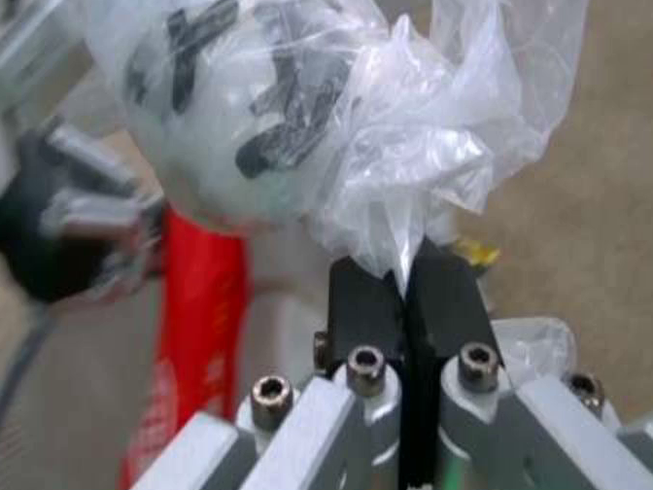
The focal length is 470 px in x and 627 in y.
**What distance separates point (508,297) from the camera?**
53.1 cm

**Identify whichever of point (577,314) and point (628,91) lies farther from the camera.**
Point (628,91)

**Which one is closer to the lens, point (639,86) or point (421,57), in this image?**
Point (421,57)

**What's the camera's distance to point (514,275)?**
54.5 cm

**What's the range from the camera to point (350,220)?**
11.7 cm

